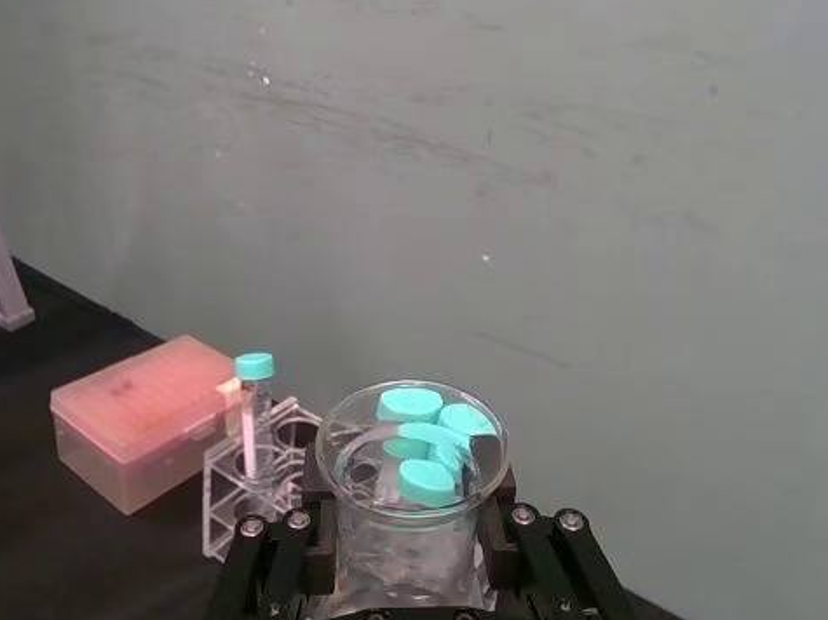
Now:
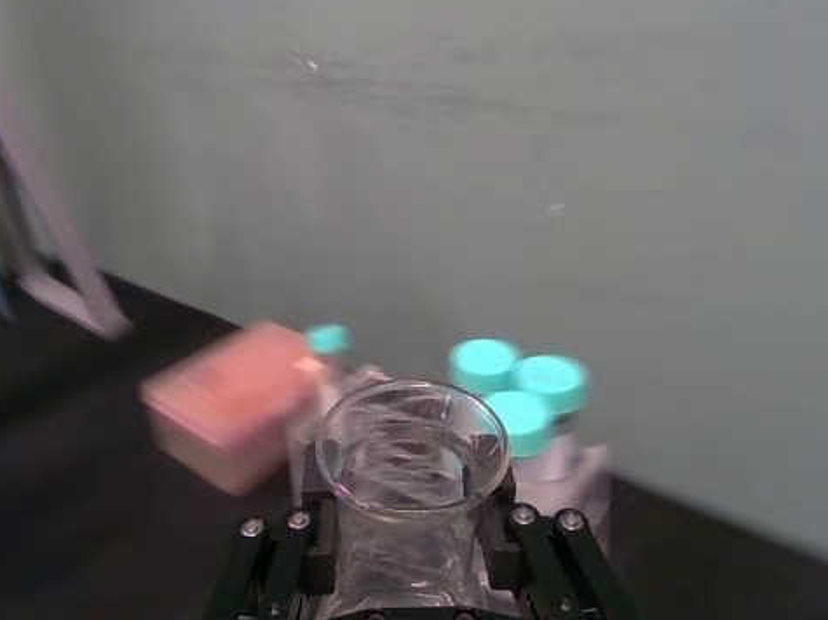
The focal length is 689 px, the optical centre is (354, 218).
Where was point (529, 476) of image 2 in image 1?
hidden
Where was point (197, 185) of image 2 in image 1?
[131, 186]
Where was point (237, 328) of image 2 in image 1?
[160, 342]
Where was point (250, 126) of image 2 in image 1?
[194, 134]
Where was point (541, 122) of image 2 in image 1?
[484, 172]
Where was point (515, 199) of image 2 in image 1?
[449, 243]
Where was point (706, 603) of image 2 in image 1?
out of view
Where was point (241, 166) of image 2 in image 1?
[180, 173]
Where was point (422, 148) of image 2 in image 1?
[365, 181]
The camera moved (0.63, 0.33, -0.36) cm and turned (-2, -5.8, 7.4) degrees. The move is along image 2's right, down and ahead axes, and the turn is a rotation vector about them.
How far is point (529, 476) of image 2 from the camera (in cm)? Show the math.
In image 1: hidden, so can't triangulate
Depth by eye ≈ 35.2 cm
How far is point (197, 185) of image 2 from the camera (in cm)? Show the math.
In image 1: (131, 186)
Lens distortion: small
With the camera's turn undone = (131, 186) rotated by (2, 5.8, -7.4) degrees = (202, 187)
Disparity in x = 202 − 197 = 5 px, too small to triangulate
Depth by eye ≈ 104.2 cm
